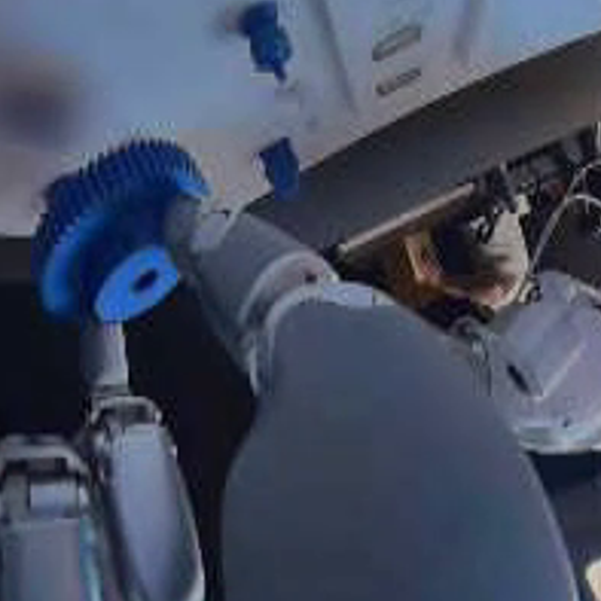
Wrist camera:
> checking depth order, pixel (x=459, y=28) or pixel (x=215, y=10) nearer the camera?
pixel (x=215, y=10)
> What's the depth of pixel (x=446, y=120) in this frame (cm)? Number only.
32.5
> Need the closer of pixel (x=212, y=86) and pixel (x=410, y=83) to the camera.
pixel (x=212, y=86)
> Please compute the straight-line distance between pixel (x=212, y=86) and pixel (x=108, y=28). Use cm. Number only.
5.9
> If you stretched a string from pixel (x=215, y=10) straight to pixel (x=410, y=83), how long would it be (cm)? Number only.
13.3
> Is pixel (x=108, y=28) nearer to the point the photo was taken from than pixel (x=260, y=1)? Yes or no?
Yes
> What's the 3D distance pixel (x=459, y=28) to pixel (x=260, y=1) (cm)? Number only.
11.0
